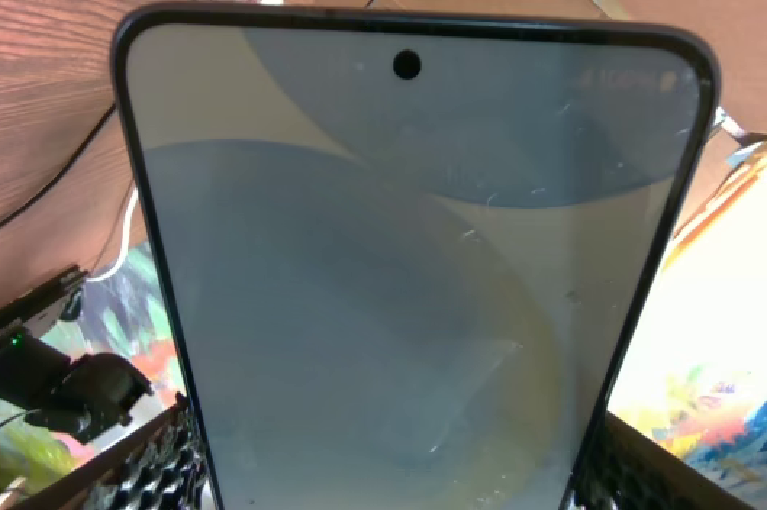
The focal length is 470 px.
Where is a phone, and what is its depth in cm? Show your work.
Location: (411, 261)
Edges: (156, 260), (653, 277)
Span in pixels = √((653 - 156)² + (277 - 260)²) = 497 px
Physical span ≈ 8.0 cm
Depth = focal length × physical span / span in pixels = 470 × 8.0 / 497 = 7.6 cm
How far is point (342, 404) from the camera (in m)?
0.09
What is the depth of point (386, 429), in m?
0.09
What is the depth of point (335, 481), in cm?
9.9
